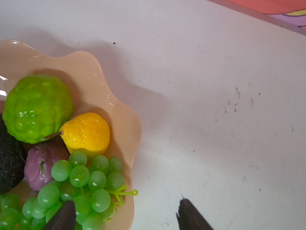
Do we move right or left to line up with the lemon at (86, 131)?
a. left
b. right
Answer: a
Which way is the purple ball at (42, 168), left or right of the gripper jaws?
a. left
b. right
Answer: a
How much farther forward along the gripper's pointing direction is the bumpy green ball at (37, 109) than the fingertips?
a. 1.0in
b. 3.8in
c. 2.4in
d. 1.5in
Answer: b
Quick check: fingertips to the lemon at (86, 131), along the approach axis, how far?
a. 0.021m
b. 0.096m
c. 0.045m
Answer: b
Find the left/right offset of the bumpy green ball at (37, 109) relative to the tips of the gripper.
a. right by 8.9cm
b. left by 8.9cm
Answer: b
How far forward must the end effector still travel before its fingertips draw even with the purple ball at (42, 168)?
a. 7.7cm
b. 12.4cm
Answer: a
